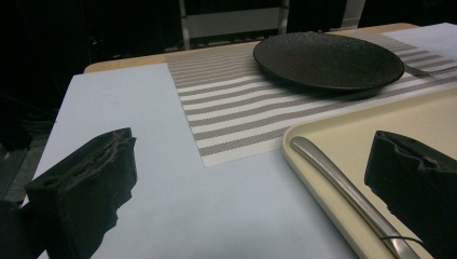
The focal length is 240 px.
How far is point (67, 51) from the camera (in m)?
1.154
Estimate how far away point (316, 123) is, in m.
0.234
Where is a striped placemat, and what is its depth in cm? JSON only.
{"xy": [243, 105], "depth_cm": 28.4}
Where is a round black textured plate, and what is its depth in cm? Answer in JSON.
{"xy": [322, 60], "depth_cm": 36.5}
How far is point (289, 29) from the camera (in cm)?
239.5
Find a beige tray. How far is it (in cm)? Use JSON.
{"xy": [419, 117], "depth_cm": 25.6}
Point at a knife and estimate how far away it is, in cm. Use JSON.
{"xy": [387, 234], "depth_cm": 15.2}
